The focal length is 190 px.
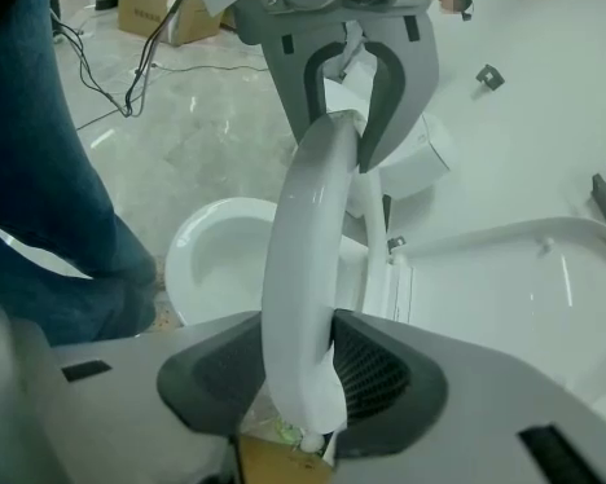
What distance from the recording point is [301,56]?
7.6cm

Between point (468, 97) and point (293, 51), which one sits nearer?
point (293, 51)

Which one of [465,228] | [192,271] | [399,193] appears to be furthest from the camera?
[399,193]

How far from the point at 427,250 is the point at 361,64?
1.79m

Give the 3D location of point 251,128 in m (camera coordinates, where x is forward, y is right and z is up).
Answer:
(0.974, -0.299, 0.640)

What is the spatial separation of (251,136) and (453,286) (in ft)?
3.60

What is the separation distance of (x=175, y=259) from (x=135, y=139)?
2.655ft

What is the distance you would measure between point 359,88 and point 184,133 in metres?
1.42

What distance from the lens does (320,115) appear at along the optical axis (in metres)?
0.11

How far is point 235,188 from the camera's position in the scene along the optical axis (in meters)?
0.83

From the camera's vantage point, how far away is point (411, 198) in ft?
3.44

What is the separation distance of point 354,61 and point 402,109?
1991 millimetres

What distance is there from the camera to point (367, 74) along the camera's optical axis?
1204 millimetres

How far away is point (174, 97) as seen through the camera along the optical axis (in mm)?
783

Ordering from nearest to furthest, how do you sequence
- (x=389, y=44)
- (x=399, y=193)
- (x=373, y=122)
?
(x=389, y=44) → (x=373, y=122) → (x=399, y=193)

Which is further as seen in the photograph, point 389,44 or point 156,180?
point 156,180

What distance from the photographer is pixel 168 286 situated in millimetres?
289

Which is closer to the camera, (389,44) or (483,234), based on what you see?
(389,44)

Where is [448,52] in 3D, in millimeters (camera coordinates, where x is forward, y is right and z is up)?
(1039, 1412, 1744)

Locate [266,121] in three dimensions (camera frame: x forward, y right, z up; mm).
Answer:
(1041, -233, 738)

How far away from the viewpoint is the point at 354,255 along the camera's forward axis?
475 millimetres

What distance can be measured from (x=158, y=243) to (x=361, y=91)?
177.6 cm

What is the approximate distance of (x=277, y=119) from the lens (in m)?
1.09
